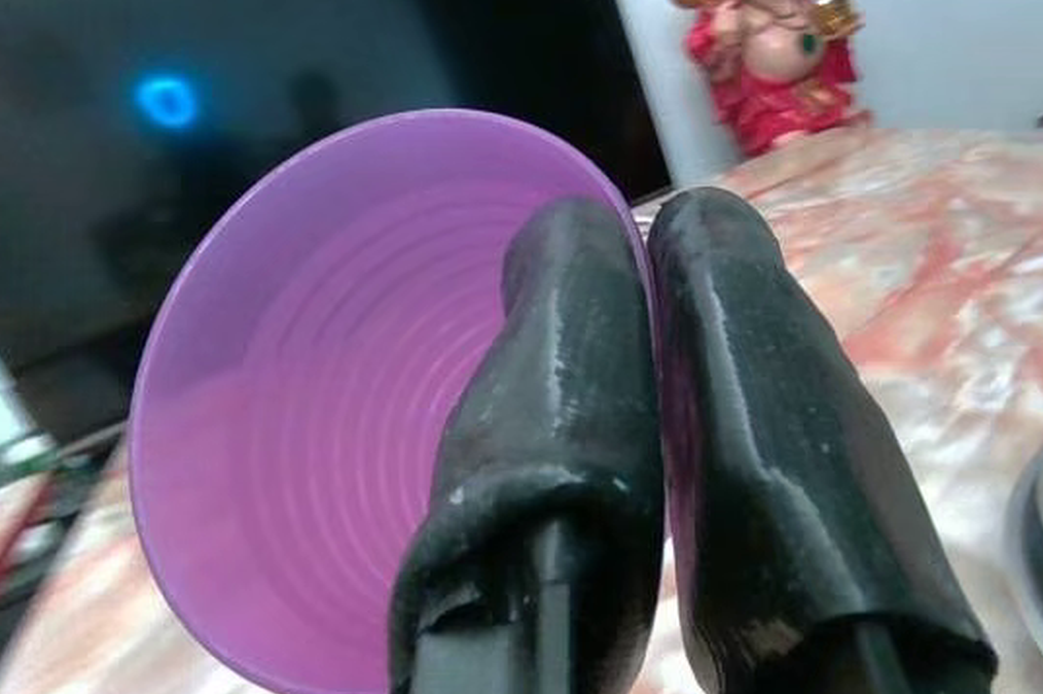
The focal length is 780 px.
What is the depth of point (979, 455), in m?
0.353
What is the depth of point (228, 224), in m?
0.110
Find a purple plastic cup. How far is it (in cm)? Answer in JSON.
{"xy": [320, 335], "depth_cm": 12.6}
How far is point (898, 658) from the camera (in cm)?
6.2
